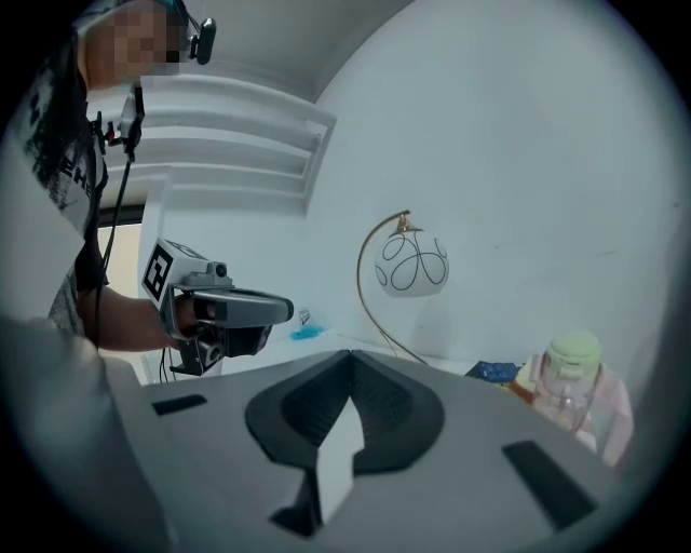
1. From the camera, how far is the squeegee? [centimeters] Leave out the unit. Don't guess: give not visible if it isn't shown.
not visible
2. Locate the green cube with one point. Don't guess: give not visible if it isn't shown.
not visible
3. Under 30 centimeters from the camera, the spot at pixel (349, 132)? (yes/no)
no
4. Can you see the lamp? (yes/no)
yes
